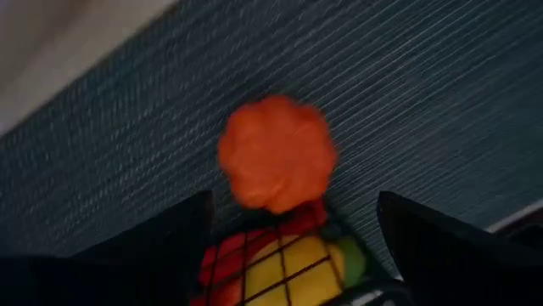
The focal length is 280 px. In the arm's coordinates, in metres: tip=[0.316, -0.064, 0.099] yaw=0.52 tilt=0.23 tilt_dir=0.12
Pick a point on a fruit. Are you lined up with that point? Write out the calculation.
Fruit: pixel (276, 153)
Spot straight below the gripper: (269, 146)
Gap right in the picture ≈ 0.003 m
Gap up in the picture ≈ -0.004 m
Picture right, in the arm's axes = (cos(yaw), sin(yaw)) = (cos(0.52), sin(0.52)) = (0.868, 0.497)
Picture up, in the arm's axes = (-sin(yaw), cos(yaw)) = (-0.497, 0.868)
Move = gap right × picture right + gap up × picture up = 0.003 × (0.868, 0.497) + (-0.004) × (-0.497, 0.868) = (0.005, -0.002) m
Target = tip + move = (0.316, -0.064) + (0.005, -0.002) = (0.321, -0.066) m
Distance to move = √(0.005² + (-0.002)²) = 0.005 m
Lined up (within 0.02 m)? 0.005 < 0.02, so yes
